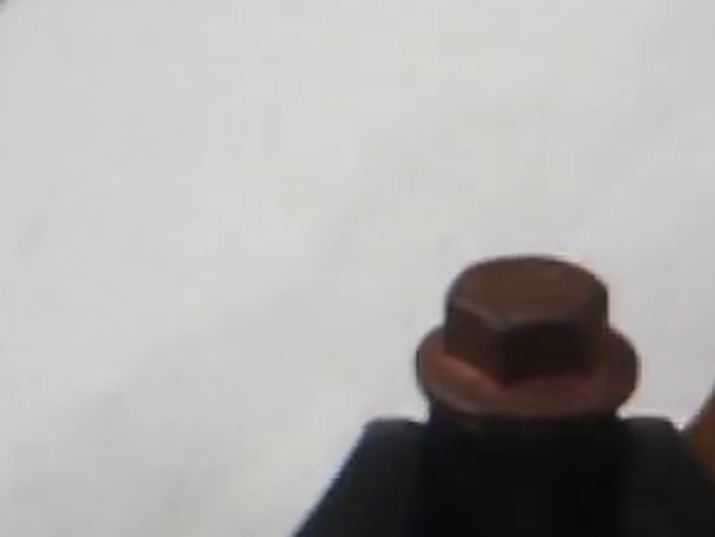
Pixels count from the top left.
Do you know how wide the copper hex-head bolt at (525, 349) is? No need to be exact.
Around 0.02 meters, I'd say.

